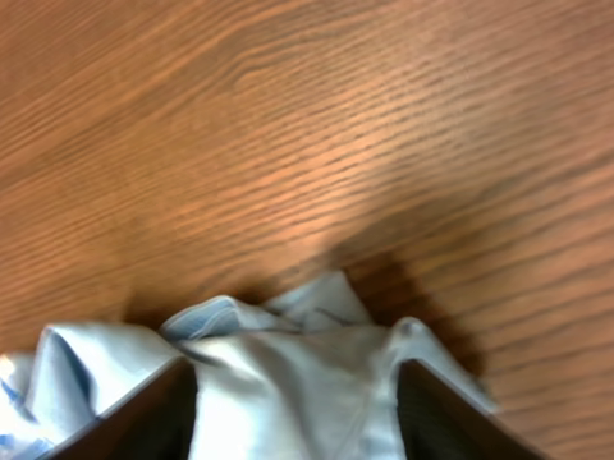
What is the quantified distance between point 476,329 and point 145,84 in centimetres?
19.0

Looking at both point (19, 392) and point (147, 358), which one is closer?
point (147, 358)

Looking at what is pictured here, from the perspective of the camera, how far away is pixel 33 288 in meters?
0.23

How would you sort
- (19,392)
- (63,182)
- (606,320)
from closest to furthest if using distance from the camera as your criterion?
1. (606,320)
2. (19,392)
3. (63,182)

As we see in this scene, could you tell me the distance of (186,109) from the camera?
0.20m

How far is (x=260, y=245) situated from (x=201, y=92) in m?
0.08

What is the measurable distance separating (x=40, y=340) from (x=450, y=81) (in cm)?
25.5

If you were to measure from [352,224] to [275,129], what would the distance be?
0.06 meters

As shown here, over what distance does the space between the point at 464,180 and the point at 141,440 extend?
149 mm

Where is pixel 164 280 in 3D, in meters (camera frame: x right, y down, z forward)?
(-0.073, 0.026, 0.209)

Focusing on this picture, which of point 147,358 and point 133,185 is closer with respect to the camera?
point 147,358

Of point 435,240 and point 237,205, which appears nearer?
point 435,240

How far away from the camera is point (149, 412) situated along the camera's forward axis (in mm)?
66

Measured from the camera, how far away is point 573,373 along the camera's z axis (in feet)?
0.55

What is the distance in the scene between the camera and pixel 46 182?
0.22 meters

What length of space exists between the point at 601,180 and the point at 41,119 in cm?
26.6

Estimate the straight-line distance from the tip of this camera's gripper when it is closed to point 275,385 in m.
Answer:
0.07

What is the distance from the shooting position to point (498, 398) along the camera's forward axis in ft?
0.57

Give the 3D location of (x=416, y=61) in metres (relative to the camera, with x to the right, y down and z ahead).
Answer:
(0.045, -0.069, 0.170)

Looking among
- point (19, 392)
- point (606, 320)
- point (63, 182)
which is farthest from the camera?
point (63, 182)

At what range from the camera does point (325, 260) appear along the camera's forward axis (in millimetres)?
187

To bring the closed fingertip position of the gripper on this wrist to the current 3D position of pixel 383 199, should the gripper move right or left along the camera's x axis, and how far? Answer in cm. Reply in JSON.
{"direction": "right", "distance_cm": 3.5}

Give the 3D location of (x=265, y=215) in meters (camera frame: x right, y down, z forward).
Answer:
(-0.019, -0.007, 0.192)

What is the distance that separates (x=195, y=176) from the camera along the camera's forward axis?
0.20 m

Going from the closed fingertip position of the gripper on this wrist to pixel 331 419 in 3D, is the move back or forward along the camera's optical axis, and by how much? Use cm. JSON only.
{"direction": "forward", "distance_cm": 6.8}

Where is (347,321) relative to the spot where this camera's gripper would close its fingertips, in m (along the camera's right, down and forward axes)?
(0.021, 0.006, 0.092)

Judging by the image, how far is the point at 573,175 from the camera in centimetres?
16.0
